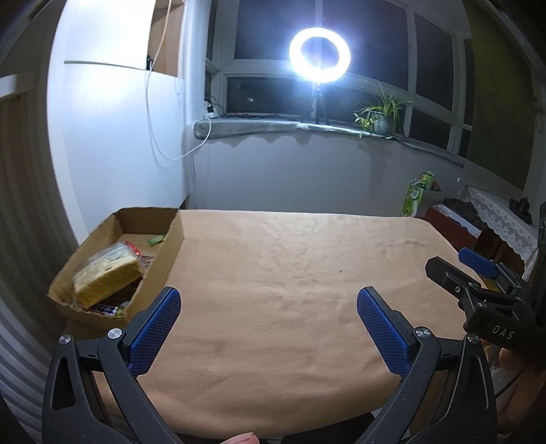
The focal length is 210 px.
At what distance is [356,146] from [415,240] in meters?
0.545

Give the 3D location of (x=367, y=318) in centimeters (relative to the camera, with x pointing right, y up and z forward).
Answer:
(5.0, -4.6, 9.1)

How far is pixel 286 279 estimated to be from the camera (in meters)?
0.321

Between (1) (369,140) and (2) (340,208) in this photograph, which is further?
(2) (340,208)

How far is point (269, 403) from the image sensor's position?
15.9cm

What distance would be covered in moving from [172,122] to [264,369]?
2.538 feet

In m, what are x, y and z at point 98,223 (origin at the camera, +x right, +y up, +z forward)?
(-0.341, 0.007, 0.316)

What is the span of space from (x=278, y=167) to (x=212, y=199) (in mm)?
328

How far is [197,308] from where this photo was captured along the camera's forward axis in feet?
0.855

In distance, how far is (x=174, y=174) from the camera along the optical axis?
0.724m

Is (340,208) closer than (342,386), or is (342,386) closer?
(342,386)

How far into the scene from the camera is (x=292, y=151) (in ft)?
2.704

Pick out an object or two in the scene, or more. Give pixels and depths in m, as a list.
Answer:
- cardboard box (150, 273): 0.236 m
- small green wrapper (156, 240): 0.370 m
- table (290, 290): 0.300 m
- yellow packet (106, 278): 0.200 m

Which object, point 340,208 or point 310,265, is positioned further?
point 340,208

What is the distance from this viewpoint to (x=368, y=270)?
1.125 feet

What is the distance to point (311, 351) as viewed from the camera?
0.215 metres

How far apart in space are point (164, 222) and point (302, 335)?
324 millimetres

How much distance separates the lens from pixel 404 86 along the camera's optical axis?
121.7 centimetres
